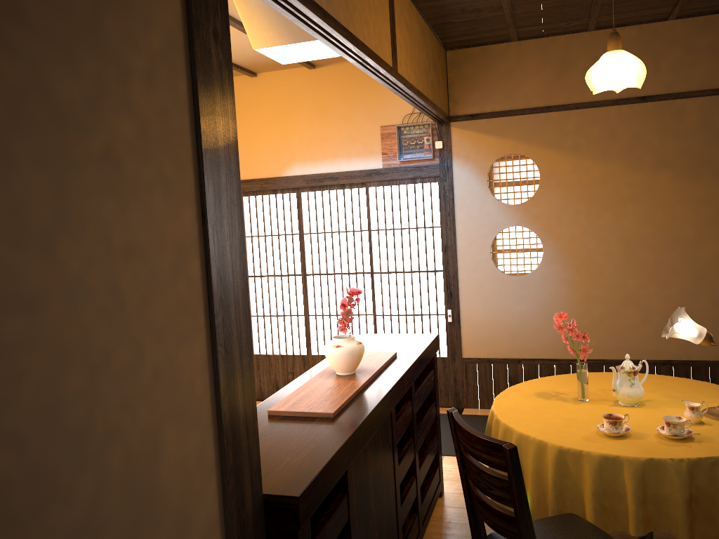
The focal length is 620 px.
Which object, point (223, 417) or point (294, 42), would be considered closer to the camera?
point (223, 417)

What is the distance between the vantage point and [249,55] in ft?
16.7

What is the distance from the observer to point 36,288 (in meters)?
1.00

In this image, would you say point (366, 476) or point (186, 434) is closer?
point (186, 434)

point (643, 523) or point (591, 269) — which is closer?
point (643, 523)

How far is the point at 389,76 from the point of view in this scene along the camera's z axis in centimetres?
333

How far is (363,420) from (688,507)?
4.28 ft

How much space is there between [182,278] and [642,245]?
14.2ft

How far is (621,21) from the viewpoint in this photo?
4674mm

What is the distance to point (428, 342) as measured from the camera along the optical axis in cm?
353

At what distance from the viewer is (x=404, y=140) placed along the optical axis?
5.33 metres

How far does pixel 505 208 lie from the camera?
5.14m

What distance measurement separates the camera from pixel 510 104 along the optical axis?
507 centimetres

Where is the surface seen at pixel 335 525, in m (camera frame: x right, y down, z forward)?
(-0.08, 0.88, 1.99)

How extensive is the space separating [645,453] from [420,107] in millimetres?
2763

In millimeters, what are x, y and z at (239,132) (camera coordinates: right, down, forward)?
(-1114, -1110, 5794)

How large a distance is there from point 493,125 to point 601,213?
1108 mm

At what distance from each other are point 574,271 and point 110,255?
4.43 m

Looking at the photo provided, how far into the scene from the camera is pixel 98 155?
1153 millimetres

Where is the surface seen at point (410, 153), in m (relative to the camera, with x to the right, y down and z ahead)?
(0.44, -0.84, 5.32)

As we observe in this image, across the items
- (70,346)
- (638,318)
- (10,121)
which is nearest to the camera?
(10,121)

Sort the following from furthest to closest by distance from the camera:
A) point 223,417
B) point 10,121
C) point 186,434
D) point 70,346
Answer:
point 223,417, point 186,434, point 70,346, point 10,121

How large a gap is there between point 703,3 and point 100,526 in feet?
16.0
